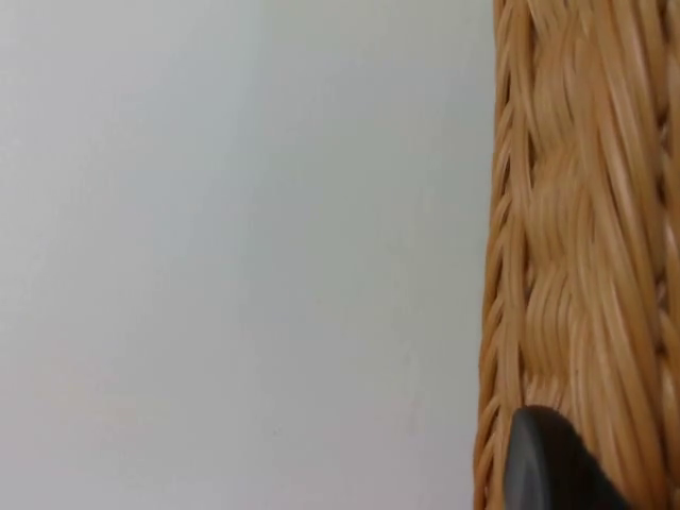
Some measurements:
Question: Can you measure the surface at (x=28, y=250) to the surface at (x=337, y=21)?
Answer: ~0.113m

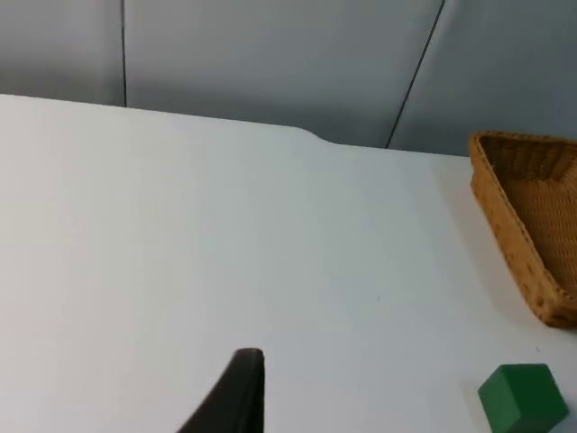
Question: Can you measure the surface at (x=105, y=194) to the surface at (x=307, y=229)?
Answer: ~0.238m

